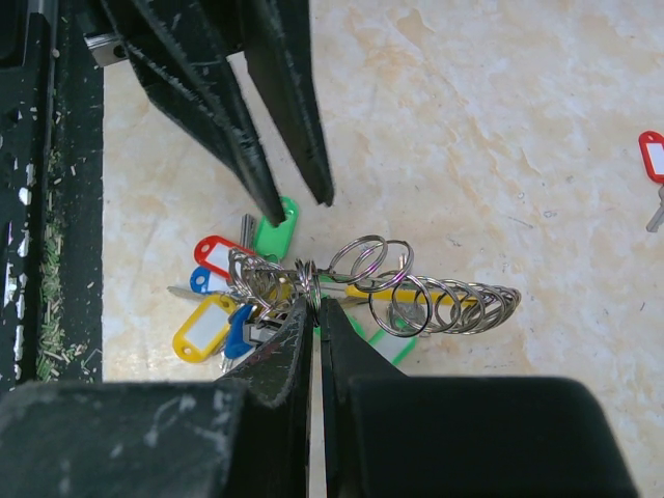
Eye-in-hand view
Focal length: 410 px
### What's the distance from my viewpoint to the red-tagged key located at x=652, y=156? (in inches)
Depth: 12.9 inches.

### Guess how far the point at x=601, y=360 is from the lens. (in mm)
That's 271 millimetres.

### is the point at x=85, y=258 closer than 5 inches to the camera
Nope.

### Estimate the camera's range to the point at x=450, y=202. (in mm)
About 292 millimetres.

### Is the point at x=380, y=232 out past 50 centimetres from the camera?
Nope.

